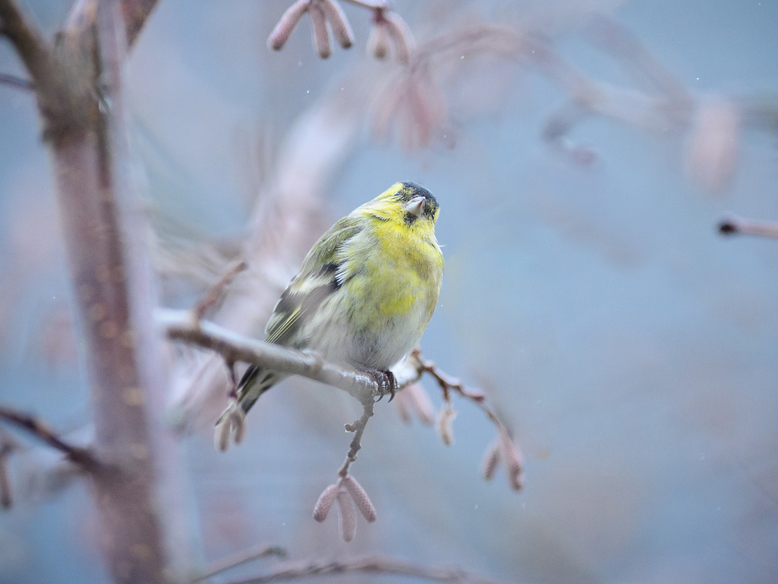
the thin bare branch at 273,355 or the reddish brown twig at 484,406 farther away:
the reddish brown twig
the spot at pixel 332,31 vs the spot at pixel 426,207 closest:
the spot at pixel 332,31
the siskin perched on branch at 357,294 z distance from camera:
15.0 inches
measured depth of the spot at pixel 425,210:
15.1 inches
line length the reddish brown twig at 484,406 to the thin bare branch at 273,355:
3.8 inches
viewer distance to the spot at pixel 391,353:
14.4 inches
